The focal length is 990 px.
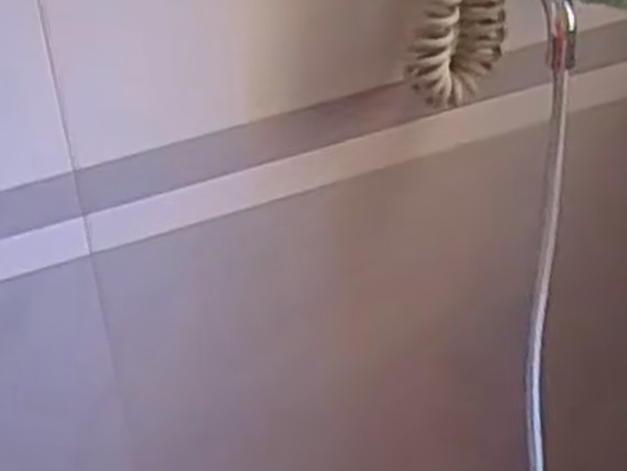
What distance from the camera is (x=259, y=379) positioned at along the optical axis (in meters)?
1.057

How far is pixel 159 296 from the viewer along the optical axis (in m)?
0.965

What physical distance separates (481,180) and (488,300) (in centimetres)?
15.3

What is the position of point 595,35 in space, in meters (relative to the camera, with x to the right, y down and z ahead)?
(0.292, -0.210, 1.073)

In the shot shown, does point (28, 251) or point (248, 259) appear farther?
point (248, 259)

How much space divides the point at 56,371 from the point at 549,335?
782 mm

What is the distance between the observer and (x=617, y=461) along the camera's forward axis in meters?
1.476

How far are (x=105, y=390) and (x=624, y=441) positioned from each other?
2.690 ft

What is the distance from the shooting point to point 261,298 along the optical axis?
1.025 meters

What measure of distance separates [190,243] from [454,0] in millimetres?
331

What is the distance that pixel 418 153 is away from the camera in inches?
40.33

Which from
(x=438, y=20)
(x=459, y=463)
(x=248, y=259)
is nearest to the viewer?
(x=438, y=20)

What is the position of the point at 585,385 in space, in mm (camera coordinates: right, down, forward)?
(383, 212, 1477)

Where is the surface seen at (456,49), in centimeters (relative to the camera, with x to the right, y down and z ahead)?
(12.2, -16.1, 87.2)

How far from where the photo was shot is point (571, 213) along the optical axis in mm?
1346

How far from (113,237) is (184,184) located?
3.25 inches

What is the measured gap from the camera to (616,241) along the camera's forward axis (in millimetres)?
1370

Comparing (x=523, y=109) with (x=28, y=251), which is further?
(x=523, y=109)

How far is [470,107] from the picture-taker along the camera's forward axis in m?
1.024

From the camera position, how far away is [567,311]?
144.5cm

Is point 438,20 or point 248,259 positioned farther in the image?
point 248,259

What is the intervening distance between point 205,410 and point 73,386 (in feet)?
0.495

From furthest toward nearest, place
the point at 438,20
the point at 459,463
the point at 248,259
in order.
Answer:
the point at 459,463 → the point at 248,259 → the point at 438,20
